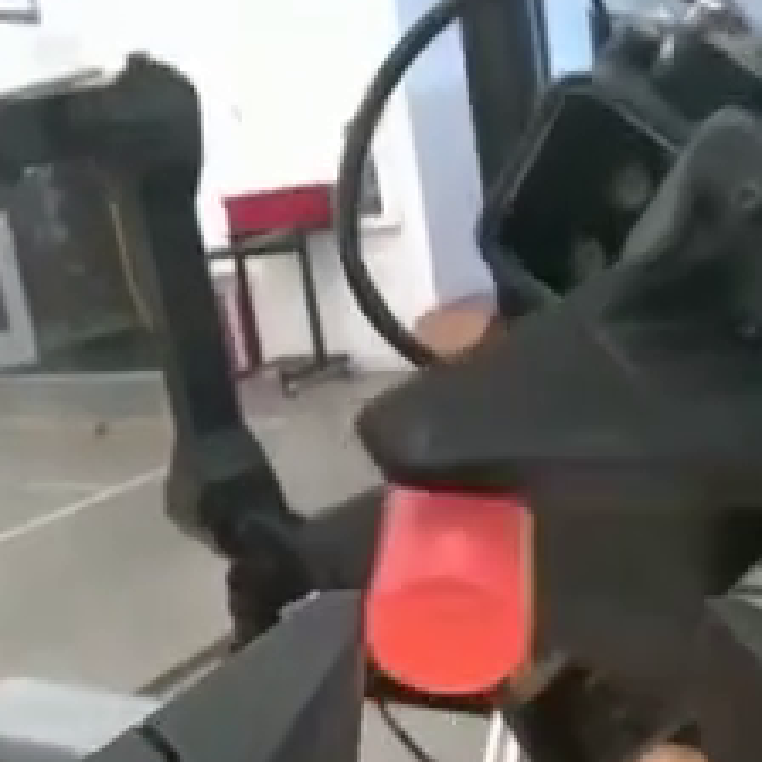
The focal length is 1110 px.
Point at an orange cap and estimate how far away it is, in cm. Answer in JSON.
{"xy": [450, 562], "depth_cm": 12.7}
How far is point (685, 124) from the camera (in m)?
0.218
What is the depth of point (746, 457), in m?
0.149
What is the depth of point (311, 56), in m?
5.120
